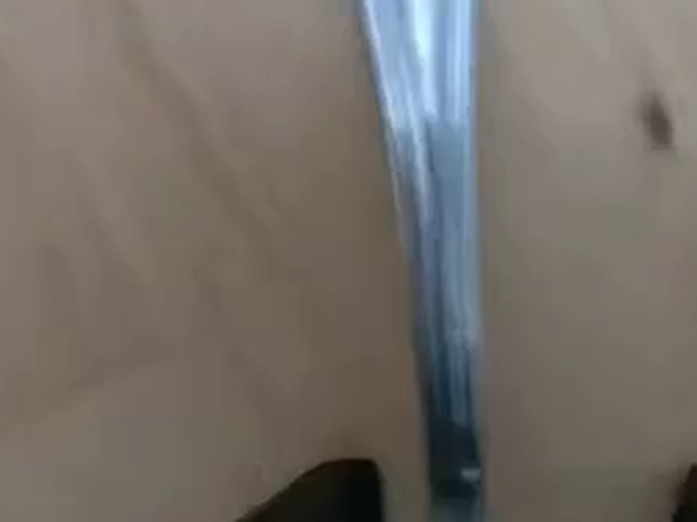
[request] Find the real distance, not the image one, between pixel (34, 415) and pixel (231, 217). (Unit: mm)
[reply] 27mm.
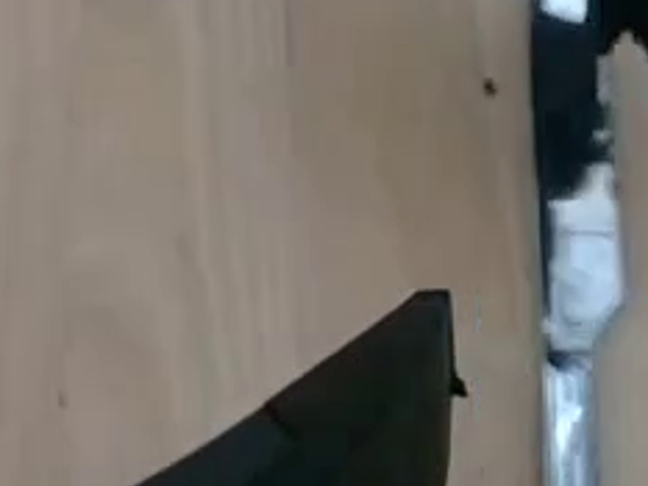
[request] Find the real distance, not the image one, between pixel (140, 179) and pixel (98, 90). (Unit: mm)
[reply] 25mm.
